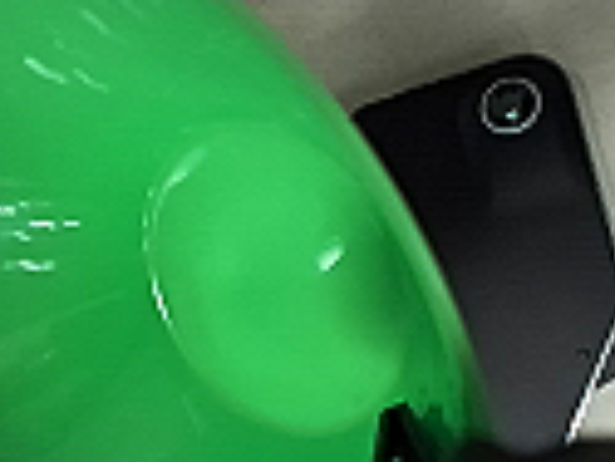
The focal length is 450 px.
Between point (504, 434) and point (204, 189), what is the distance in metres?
0.378

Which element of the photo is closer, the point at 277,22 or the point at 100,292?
the point at 100,292

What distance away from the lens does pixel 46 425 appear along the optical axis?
0.188 metres

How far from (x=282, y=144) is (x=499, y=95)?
32.2cm

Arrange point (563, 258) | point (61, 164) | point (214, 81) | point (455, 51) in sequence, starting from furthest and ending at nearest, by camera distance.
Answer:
1. point (455, 51)
2. point (563, 258)
3. point (61, 164)
4. point (214, 81)

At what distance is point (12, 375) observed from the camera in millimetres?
188

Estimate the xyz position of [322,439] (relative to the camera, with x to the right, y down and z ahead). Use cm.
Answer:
(0.6, 8.1, 17.1)

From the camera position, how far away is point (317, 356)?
0.171 m

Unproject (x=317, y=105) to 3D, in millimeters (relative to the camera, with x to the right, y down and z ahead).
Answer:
(3, -34, 119)

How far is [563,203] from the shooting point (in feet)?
1.248

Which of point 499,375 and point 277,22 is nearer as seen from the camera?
point 499,375

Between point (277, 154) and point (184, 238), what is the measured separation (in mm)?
52

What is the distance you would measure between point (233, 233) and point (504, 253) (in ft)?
1.024

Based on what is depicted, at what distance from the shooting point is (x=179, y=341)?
19.2cm

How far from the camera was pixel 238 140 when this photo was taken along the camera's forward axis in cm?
17.2

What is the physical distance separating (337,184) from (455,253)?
0.982ft

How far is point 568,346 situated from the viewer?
0.370 metres

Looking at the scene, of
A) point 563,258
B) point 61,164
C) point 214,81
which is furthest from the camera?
point 563,258

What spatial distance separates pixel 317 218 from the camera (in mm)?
167

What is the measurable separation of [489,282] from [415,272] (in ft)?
1.116

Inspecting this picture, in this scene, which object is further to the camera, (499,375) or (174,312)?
(499,375)

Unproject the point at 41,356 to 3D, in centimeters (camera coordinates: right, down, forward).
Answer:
(-10.6, 5.1, 18.9)

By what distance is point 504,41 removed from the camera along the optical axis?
0.664 meters
